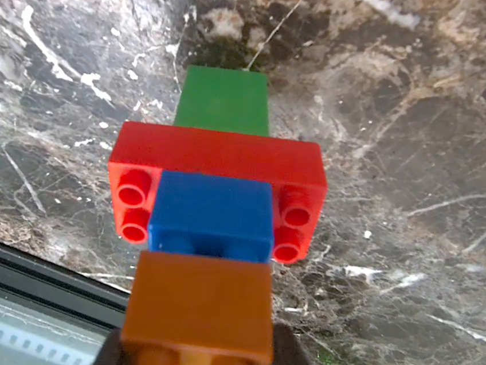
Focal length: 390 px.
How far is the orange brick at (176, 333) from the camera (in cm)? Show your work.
Real size ≈ 3.2 cm
Edge pixels: (123, 327), (272, 345)
Size in pixels = √((272 − 123)² + (345 − 327)²) = 150 px
Distance = focal length × real size ÷ size in pixels = 390 × 3.2 ÷ 150 = 8.3 cm
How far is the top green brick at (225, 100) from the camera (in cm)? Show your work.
Real size ≈ 3.2 cm
Edge pixels: (181, 95), (267, 105)
Size in pixels = √((267 − 181)² + (105 − 95)²) = 87 px
Distance = focal length × real size ÷ size in pixels = 390 × 3.2 ÷ 87 = 14.3 cm
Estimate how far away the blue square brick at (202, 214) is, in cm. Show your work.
Real size ≈ 3.2 cm
Edge pixels: (153, 209), (272, 223)
Size in pixels = √((272 − 153)² + (223 − 209)²) = 120 px
Distance = focal length × real size ÷ size in pixels = 390 × 3.2 ÷ 120 = 10.4 cm
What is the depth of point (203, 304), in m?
0.086
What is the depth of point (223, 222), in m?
0.100
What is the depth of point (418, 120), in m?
0.161
